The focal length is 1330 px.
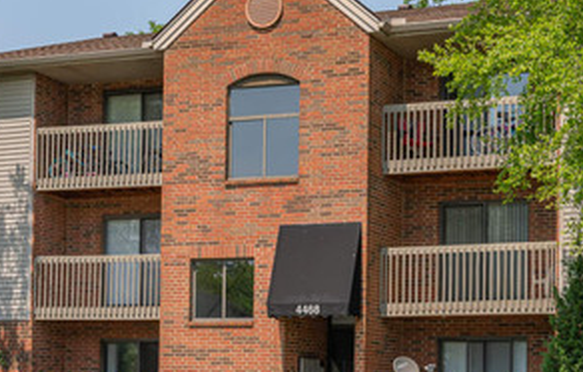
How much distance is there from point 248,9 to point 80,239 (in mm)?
7199

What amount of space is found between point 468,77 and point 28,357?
1291cm

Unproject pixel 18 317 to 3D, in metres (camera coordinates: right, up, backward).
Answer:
(-6.18, -2.98, -30.62)

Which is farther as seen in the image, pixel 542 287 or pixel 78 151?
pixel 78 151

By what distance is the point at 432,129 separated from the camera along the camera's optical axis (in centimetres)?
2739

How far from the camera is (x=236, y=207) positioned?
28.0m

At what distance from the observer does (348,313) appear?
26210 mm

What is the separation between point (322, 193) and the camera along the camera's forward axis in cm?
2721

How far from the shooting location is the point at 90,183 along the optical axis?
30.0 meters

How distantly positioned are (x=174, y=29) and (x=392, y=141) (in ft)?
17.5

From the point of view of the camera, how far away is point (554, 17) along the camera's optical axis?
22626mm

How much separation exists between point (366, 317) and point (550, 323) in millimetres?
3685

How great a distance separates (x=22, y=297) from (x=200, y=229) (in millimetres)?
5063

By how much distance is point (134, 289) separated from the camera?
97.4 feet

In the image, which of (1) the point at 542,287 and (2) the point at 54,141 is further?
(2) the point at 54,141

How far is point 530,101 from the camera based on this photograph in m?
22.8

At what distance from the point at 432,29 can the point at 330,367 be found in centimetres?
761

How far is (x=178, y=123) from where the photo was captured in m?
28.8

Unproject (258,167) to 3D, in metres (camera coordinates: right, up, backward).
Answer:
(-0.68, 0.39, -28.06)

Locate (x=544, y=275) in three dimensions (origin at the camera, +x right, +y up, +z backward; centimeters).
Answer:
(501, -176, -2621)
